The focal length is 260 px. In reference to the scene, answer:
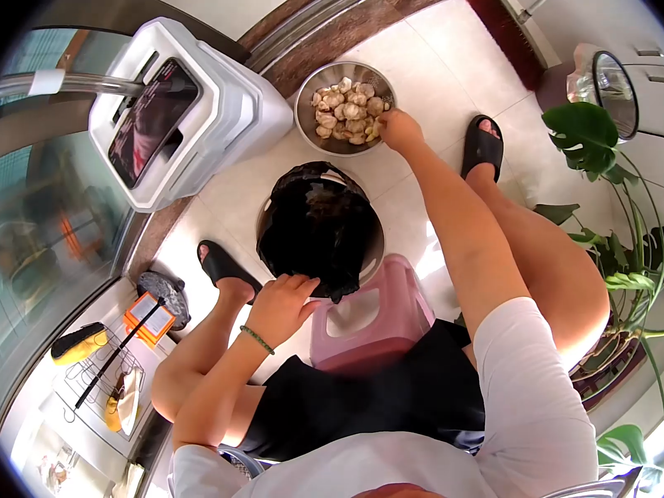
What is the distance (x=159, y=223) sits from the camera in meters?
0.758

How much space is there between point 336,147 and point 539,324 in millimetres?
598

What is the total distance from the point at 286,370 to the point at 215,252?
0.444 meters

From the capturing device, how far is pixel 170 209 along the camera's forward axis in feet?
2.392

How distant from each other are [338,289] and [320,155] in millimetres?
407

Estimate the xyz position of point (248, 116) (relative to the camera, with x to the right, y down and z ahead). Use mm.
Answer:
(-116, -180, 300)

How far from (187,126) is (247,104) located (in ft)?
0.318

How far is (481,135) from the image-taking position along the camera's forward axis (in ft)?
1.703

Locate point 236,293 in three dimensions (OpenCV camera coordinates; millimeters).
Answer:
(-280, 128, 703)

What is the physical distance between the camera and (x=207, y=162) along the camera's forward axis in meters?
0.252

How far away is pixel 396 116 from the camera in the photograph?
0.439m

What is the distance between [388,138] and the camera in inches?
17.96

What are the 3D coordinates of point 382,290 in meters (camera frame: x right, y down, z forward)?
(0.129, 0.105, 0.633)

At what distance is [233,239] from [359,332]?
0.482 m

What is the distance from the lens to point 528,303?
180mm

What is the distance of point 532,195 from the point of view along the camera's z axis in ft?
2.008

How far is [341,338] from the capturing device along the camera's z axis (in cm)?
58.5
